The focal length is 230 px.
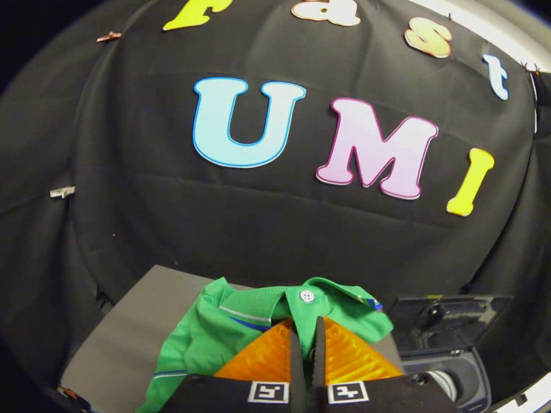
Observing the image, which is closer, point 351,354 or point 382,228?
point 351,354

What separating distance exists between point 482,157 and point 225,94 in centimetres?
90.0

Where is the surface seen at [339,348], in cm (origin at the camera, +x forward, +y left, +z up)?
(9.2, -2.9, -8.1)

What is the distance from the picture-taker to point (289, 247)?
2.493 ft

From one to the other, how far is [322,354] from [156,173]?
746mm

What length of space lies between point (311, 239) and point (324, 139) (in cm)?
36.6

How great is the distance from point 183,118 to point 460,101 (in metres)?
0.907

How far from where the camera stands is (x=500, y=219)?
0.625 meters

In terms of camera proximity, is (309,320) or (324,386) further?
(309,320)

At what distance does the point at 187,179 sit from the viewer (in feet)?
2.252

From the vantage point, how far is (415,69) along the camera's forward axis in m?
0.517

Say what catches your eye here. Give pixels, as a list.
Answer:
- grey table (132, 340)
- small dark washing machine (458, 382)
- white strip (520, 404)
- green polo shirt (219, 325)

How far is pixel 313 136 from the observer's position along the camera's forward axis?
2.083ft

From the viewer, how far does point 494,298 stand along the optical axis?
301 millimetres

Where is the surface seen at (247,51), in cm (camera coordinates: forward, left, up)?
(53.5, 10.9, 52.6)

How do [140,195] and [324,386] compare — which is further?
[140,195]

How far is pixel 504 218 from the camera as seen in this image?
620 millimetres

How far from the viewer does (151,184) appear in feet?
2.275
